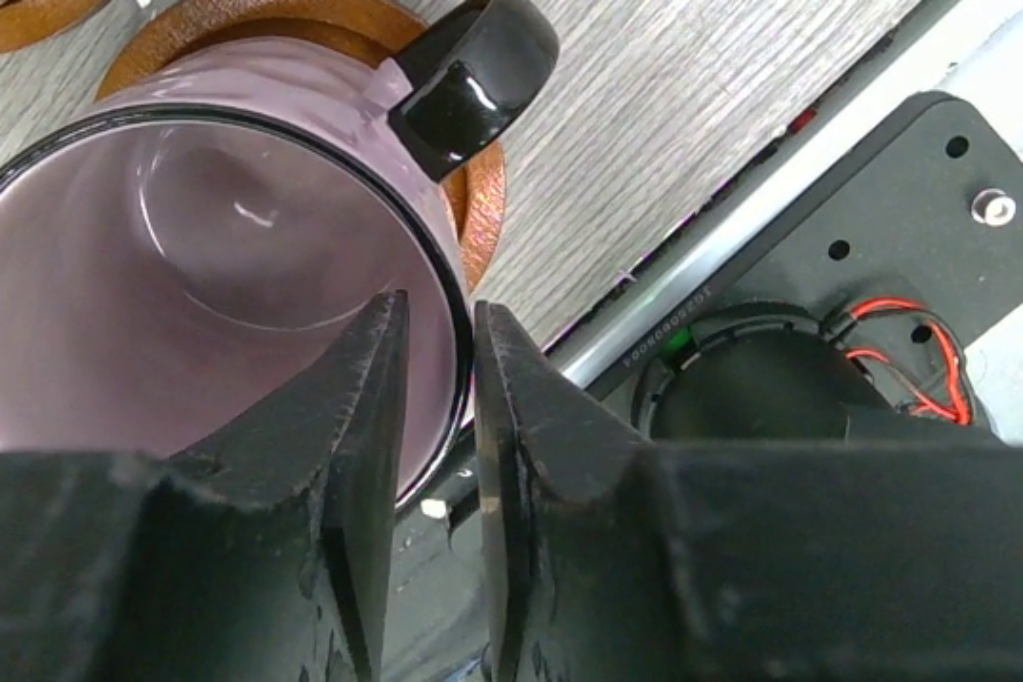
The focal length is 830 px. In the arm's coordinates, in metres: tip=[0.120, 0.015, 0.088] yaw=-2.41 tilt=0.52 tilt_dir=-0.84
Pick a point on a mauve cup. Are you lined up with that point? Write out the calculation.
Mauve cup: at (174, 248)
Spot straight below the gripper: (440, 189)
Offset right in the picture ≈ -0.063 m
Offset up in the picture ≈ -0.006 m
Picture right, in the arm's axes = (cos(yaw), sin(yaw)) = (cos(-2.41), sin(-2.41)) = (-0.744, -0.668)
Picture up, in the arm's axes = (-sin(yaw), cos(yaw)) = (0.668, -0.744)
Move = offset right × picture right + offset up × picture up = -0.063 × (-0.744, -0.668) + (-0.006) × (0.668, -0.744) = (0.043, 0.047) m
Goal = tip + move = (0.120, 0.015) + (0.043, 0.047) = (0.163, 0.062) m
Distance to move = √(0.043² + 0.047²) = 0.064 m
Lined up (within 0.02 m)? 0.064 ≥ 0.02, so no
